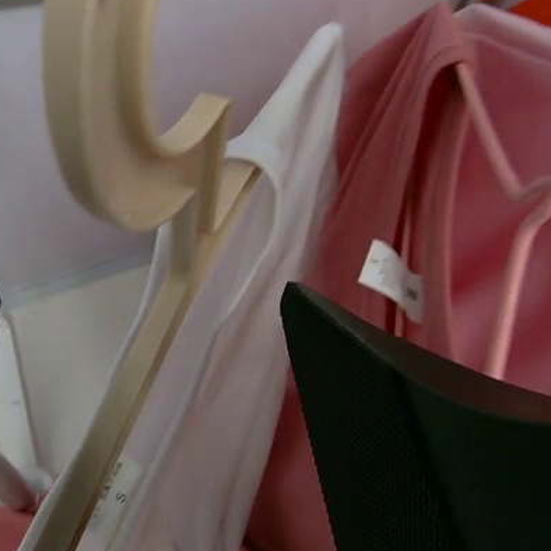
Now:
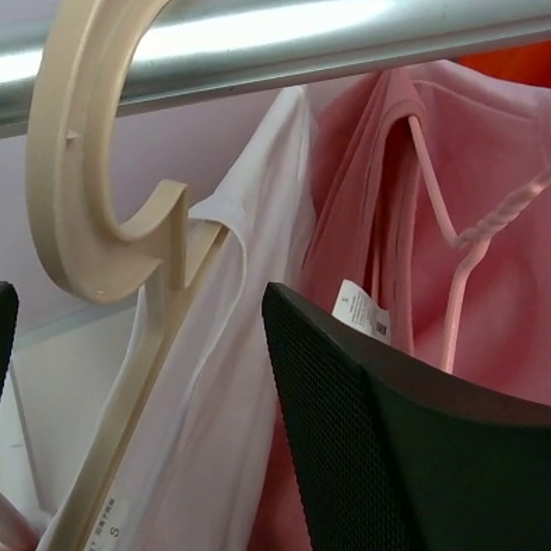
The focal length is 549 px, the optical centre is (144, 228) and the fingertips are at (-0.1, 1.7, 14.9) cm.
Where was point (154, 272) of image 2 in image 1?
[186, 204]
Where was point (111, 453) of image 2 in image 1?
[124, 411]
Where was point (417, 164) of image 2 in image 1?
[463, 114]
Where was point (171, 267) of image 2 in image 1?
[201, 204]
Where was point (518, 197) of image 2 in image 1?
out of view
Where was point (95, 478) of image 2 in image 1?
[105, 438]
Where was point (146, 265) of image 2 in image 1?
[178, 193]
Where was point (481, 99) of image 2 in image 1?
[534, 51]
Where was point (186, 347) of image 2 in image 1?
[208, 299]
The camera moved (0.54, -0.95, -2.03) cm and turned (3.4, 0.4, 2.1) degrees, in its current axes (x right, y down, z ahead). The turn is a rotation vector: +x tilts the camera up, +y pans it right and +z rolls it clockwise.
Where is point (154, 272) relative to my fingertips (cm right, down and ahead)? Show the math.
In image 1: (186, 204)
Lens distortion: small
With the camera's turn undone = (186, 204) rotated by (-3.4, -0.4, -2.1) degrees = (182, 235)
Parallax in y = 235 - 272 = -37 px
Pixels from centre = 235 - 228 = 7 px
Depth = (focal length * move down - pixels from centre * move ahead) / parallax = (549 * (-0.95) - 7 * (-2.03)) / (-37) = (-521.55 - (-14.21)) / (-37) = -507.34 / (-37) = 13.7 cm
Right of the camera = (x - centre x) * depth / focal length = (154 - 144) * 13.7 / 549 = 0.2 cm
Down from the camera = (y - centre y) * depth / focal length = (272 - 228) * 13.7 / 549 = 1.1 cm
From the fingertips = (right, down, depth) - fingertips = (0.2, 1.1, 13.7) - (-0.1, 1.7, 14.9) = (0.3, -0.6, -1.2) cm
If I closed now, would that point be between the fingertips? maybe
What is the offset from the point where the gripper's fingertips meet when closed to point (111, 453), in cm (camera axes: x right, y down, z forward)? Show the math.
In image 1: (124, 411)
Lens distortion: small
With the camera's turn undone = (124, 411) rotated by (-3.4, -0.4, -2.1) degrees = (127, 449)
Parallax in x = 127 - 111 = 16 px
Pixels from centre = 127 - 144 = -17 px
Depth = (focal length * move right - pixels from centre * move ahead) / parallax = (549 * 0.54 - (-17) * (-2.03)) / 16 = (296.46 - 34.51) / 16 = 261.95 / 16 = 16.4 cm
Right of the camera = (x - centre x) * depth / focal length = (111 - 144) * 16.4 / 549 = -1.0 cm
Down from the camera = (y - centre y) * depth / focal length = (453 - 228) * 16.4 / 549 = 6.7 cm
From the fingertips = (right, down, depth) - fingertips = (-1.0, 6.7, 16.4) - (-0.1, 1.7, 14.9) = (-0.9, 5.0, 1.5) cm
If I closed now, would that point be between the fingertips? no
